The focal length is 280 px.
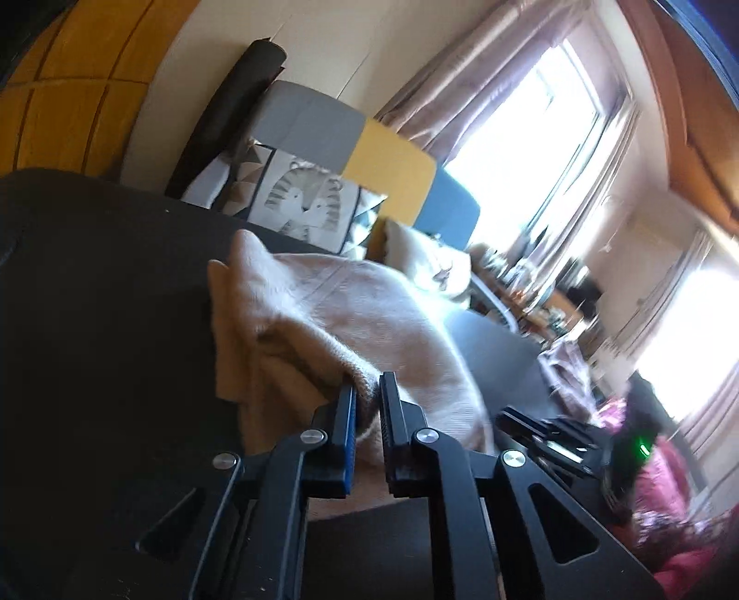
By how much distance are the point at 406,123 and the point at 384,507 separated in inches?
50.87

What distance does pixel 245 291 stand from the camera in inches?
7.68

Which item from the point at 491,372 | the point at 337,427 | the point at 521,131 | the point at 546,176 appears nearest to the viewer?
the point at 337,427

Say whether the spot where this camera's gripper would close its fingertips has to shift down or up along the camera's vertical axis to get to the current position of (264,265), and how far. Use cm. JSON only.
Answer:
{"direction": "up", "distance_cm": 7.2}

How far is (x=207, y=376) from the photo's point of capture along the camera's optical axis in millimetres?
187

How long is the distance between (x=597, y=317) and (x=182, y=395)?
3349mm

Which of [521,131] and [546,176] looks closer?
[521,131]

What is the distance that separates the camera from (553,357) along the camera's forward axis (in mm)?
744

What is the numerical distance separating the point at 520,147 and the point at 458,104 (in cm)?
72.0

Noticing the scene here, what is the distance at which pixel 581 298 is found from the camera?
7.604 feet

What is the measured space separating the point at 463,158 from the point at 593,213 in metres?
1.216

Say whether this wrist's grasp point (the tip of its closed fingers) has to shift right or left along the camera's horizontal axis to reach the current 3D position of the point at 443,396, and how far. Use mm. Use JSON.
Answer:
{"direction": "right", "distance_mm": 64}

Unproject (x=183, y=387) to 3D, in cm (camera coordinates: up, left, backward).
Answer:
(-5.6, 12.9, -16.8)

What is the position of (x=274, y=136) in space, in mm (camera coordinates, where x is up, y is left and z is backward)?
(559, 292, -766)

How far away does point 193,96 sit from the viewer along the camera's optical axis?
0.725 m

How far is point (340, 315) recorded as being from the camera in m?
0.231

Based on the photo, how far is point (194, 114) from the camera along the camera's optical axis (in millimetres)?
775

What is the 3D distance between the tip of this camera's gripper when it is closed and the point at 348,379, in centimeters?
1.3

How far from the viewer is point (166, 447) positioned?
0.418 ft

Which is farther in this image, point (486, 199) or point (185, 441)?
point (486, 199)

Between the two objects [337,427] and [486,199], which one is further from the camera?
[486,199]

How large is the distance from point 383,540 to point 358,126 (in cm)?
108.6

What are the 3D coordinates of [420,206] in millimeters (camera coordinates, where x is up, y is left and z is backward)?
(423, -233, -1096)

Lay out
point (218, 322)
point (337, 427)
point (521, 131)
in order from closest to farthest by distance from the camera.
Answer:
point (337, 427) → point (218, 322) → point (521, 131)

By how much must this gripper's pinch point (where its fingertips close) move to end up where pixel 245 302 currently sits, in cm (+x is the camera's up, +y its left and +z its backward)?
(3.9, 8.3, -5.7)

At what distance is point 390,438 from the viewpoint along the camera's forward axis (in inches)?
3.13

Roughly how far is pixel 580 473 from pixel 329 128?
3.458 feet
